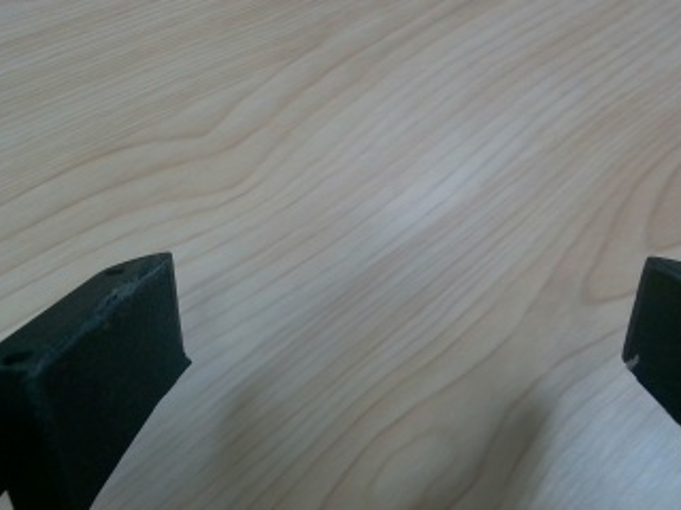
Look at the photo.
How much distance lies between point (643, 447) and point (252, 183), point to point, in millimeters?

approximately 126 millimeters

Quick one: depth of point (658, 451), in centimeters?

approximately 10.5 centimeters

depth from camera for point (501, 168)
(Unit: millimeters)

approximately 146 millimeters

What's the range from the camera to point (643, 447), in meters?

approximately 0.105 meters

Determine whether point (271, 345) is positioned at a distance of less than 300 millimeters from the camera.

yes

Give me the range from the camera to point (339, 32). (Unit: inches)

approximately 7.1 inches

